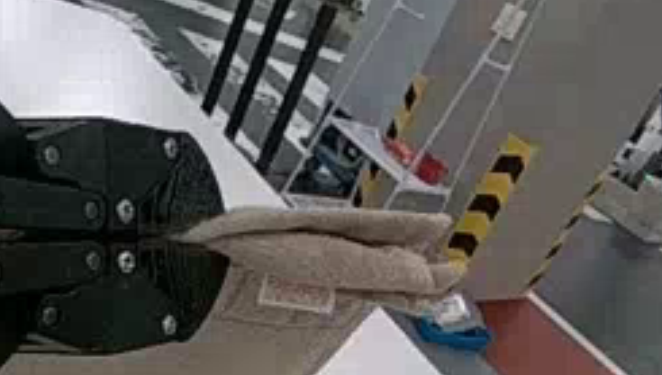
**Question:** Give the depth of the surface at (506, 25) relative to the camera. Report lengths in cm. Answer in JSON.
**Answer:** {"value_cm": 234.3}

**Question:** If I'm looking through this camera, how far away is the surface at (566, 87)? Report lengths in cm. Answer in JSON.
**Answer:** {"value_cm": 218.6}

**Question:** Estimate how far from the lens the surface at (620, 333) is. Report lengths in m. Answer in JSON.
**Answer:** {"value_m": 3.167}

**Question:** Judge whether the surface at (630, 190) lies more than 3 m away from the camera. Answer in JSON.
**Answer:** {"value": true}

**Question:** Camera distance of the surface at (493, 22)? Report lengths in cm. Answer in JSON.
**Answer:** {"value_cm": 245.5}

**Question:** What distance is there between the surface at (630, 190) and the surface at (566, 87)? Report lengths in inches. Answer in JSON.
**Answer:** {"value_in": 186.9}

